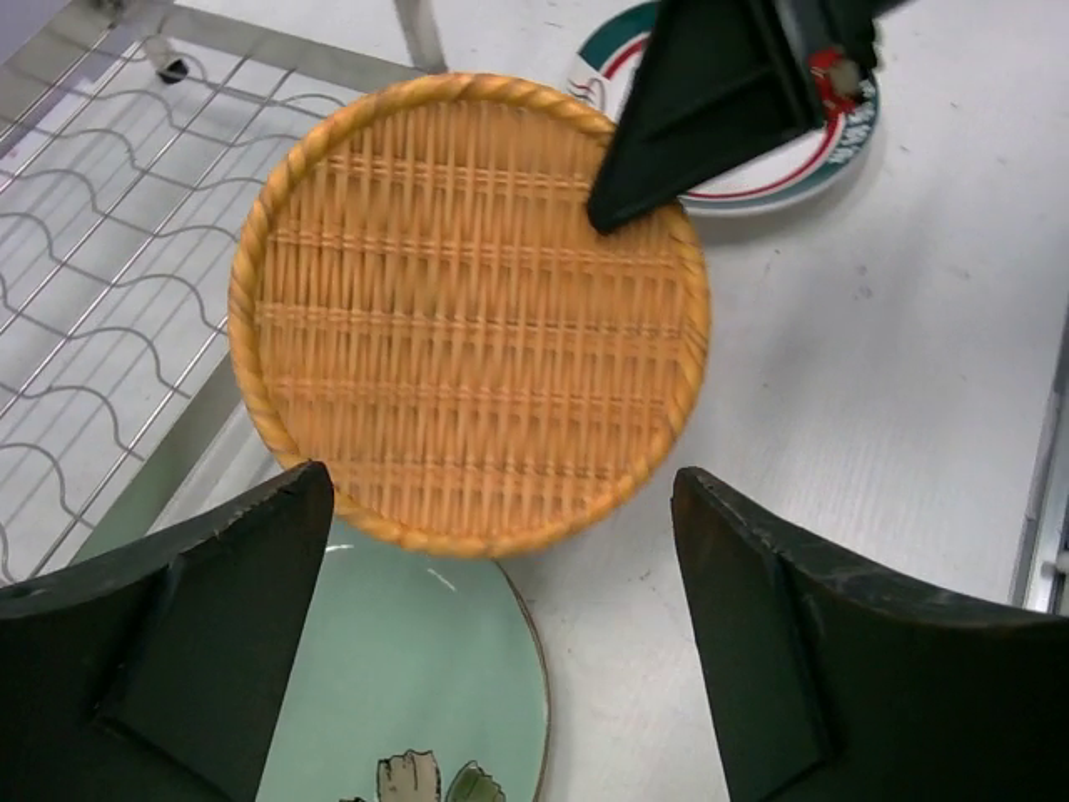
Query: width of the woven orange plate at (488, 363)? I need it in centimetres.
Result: 17.5
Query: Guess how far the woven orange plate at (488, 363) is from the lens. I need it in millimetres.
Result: 253
